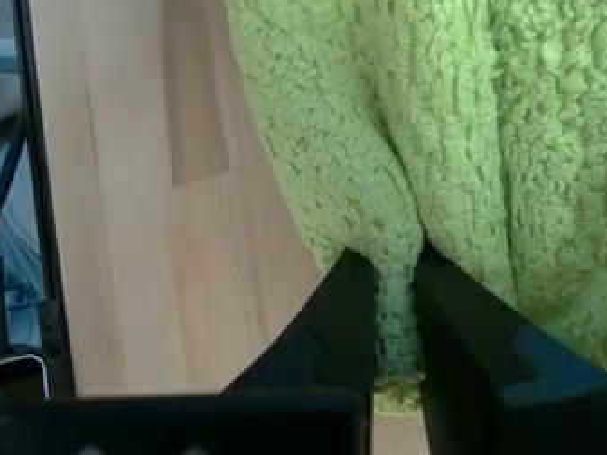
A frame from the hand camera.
Tell me which way, left or right, the TCP should go for the lime green towel seen at column 530, row 17. -> Going by the photo, right.
Find the distance between the lime green towel seen at column 530, row 17 and the camera. -> 9.1 centimeters from the camera.
tell me up or down in the wrist image to point at the lime green towel seen at column 530, row 17 -> Up, in its own frame.
